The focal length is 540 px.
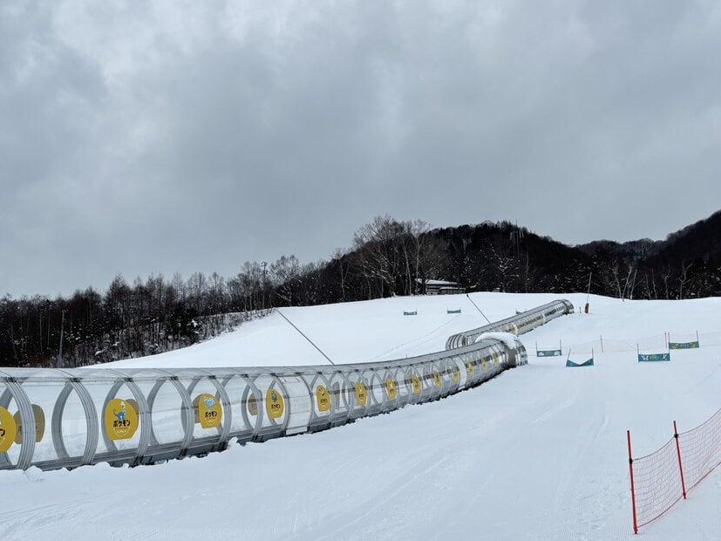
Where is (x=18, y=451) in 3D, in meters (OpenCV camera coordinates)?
(-5.80, 3.09, 9.00)

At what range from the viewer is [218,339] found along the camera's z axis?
60003 millimetres

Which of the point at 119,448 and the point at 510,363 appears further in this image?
the point at 510,363

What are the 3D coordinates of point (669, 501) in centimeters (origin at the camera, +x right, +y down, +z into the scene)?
(476, 357, 812)

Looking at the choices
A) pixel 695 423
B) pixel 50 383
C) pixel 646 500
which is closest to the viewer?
pixel 646 500

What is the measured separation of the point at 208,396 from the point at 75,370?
293cm

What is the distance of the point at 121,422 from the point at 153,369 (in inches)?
66.3

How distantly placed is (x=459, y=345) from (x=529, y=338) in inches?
342

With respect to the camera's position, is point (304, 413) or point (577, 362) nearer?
point (304, 413)

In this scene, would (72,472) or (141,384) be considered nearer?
(72,472)

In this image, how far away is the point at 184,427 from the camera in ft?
38.3

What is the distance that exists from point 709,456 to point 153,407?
11.4 m

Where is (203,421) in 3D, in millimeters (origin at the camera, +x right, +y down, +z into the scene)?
(-3600, 3472, 12180)

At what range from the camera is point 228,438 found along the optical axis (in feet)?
41.9

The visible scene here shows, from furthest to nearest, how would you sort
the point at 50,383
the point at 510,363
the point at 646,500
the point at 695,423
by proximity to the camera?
the point at 510,363 > the point at 695,423 > the point at 50,383 > the point at 646,500

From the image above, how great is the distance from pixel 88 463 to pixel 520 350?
1119 inches

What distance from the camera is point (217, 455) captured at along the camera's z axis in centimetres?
1192

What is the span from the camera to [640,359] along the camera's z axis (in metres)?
31.5

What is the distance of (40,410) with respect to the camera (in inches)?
374

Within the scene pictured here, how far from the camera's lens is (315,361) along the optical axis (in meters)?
43.6

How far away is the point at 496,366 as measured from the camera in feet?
101

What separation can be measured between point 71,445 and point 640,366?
2846 cm

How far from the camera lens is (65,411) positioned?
32.5 ft
